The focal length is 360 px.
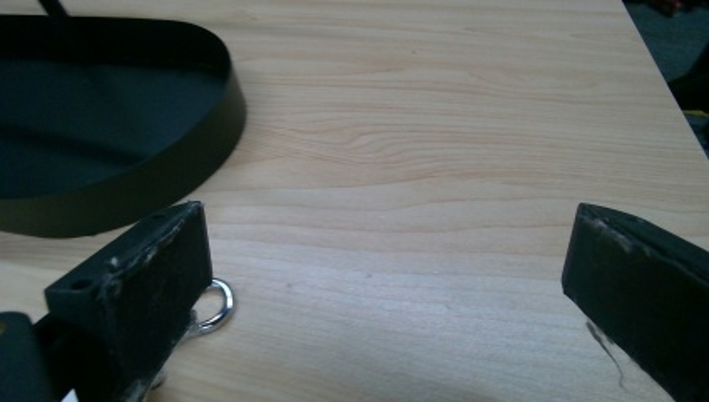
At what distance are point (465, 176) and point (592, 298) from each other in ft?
0.345

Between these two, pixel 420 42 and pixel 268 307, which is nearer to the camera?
pixel 268 307

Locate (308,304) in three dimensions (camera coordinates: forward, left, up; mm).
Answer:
(142, 18, -40)

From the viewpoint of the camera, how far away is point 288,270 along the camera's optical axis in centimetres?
15.3

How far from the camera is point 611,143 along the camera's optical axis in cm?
18.9

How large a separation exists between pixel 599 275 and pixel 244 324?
0.117 m

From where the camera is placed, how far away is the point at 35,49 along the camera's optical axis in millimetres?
275

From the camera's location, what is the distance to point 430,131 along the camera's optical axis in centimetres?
20.3

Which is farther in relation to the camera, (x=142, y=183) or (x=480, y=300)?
(x=142, y=183)

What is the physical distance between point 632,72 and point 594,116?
0.058m

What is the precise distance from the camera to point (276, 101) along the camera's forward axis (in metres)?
0.230

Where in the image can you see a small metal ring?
(216, 307)

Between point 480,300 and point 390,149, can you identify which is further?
point 390,149

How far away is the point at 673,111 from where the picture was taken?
203 millimetres

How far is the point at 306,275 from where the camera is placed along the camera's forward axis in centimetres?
15.1

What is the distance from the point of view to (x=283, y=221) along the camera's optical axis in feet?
0.555

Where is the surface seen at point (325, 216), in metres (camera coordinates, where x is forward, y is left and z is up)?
(0.169, 0.013, -0.008)

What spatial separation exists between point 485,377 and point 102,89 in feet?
0.928
